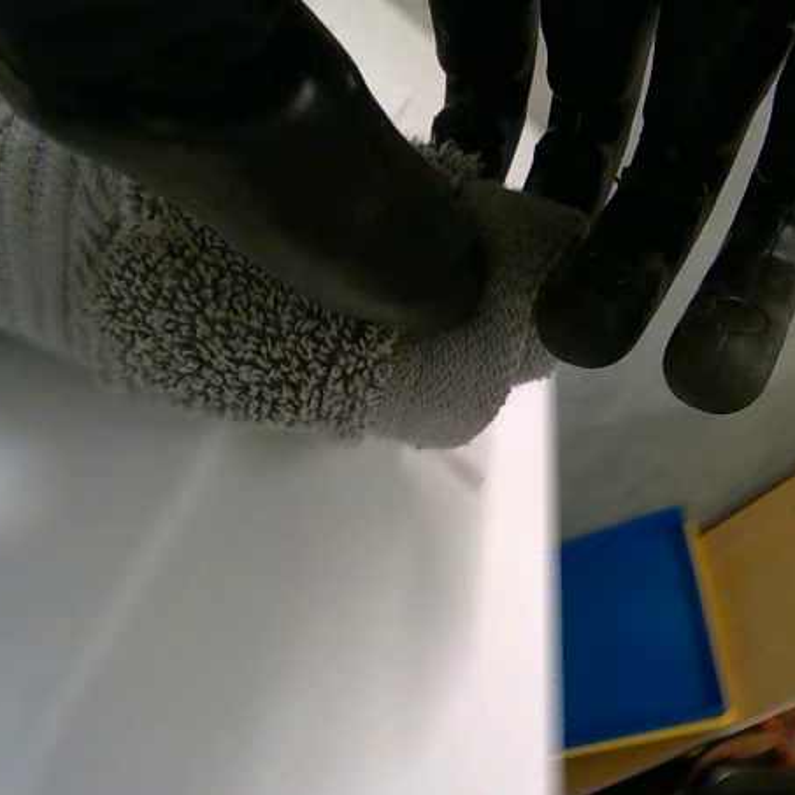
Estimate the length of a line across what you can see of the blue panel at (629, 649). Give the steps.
Physical span: about 29.3 cm
Endpoints: (603, 530), (647, 732)
Span in the image = sqrt((647 - 603)^2 + (732 - 530)^2) = 207 px
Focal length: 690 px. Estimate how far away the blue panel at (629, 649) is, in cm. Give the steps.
Depth = focal length * physical span / span in the image = 690 * 29.3 / 207 = 97.7 cm
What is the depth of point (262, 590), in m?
0.197
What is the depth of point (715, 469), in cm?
95.5
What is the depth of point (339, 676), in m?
0.205
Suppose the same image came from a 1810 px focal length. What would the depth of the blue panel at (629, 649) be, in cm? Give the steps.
Depth = focal length * physical span / span in the image = 1810 * 29.3 / 207 = 256.2 cm
